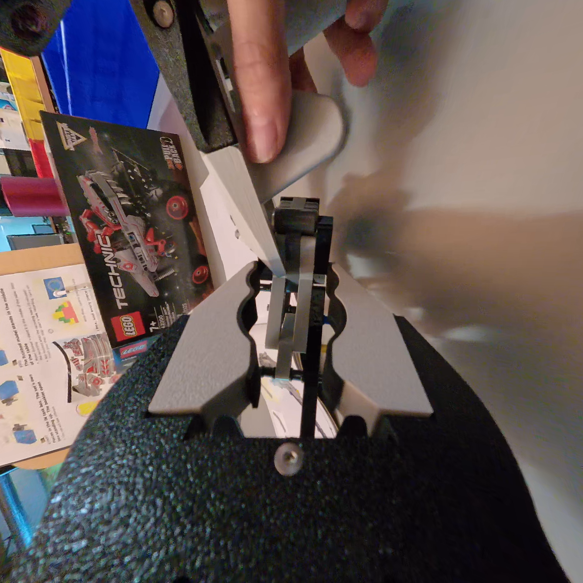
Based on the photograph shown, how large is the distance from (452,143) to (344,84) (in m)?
0.081

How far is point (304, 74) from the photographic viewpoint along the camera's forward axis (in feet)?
0.420

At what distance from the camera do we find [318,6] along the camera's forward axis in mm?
98

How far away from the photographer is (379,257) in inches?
6.55

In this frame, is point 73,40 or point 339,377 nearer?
point 339,377

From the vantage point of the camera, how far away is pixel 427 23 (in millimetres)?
120

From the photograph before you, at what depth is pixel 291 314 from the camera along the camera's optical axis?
0.140 meters

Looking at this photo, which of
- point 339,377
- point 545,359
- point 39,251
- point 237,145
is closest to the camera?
point 339,377

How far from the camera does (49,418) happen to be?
385 mm

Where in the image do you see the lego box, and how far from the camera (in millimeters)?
(132, 233), 303 millimeters

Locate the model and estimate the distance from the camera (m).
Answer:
(299, 303), 0.134 m

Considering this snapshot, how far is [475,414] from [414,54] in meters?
0.168

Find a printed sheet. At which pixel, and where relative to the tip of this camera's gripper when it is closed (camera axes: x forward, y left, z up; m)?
(40, 347), offset (0.219, 0.381, -0.099)

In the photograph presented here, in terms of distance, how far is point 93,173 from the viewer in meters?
0.280

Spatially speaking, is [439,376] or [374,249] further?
[374,249]

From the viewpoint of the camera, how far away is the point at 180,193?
13.48 inches

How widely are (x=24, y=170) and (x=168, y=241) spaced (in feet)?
8.820

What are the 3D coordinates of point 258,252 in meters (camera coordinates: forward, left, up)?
(0.125, 0.017, 0.020)

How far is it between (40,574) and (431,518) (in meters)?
0.065

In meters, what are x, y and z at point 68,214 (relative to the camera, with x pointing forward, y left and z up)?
(0.278, 0.253, 0.088)
